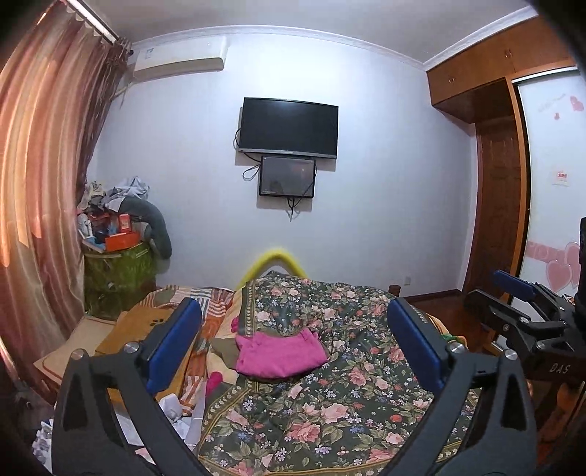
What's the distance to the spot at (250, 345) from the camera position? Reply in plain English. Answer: Roughly 0.61 m.
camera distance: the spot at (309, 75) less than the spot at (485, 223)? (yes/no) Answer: yes
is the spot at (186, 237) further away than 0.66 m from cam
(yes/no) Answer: yes
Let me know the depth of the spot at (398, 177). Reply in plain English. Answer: The camera is 1.77 m from the spot at (398, 177).
